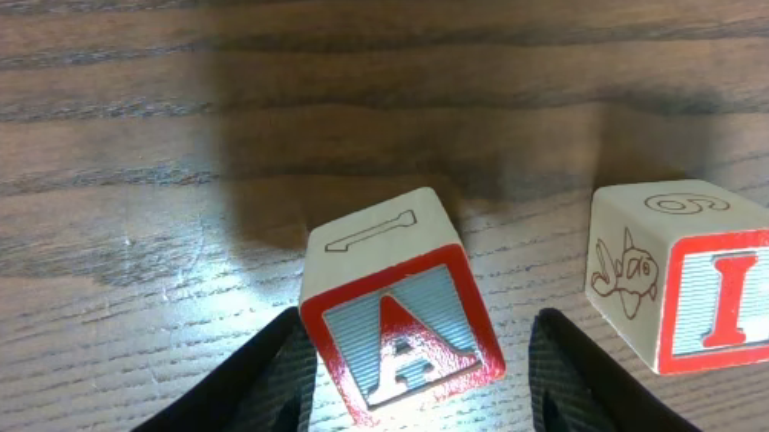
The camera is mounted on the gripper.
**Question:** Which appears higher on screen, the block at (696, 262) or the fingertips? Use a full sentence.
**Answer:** In the photo, the block at (696, 262) appears higher than the fingertips.

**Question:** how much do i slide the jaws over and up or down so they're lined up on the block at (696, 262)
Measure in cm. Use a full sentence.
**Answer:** To point right at the block at (696, 262), I need to shift 5.2 cm right and 1.4 cm up.

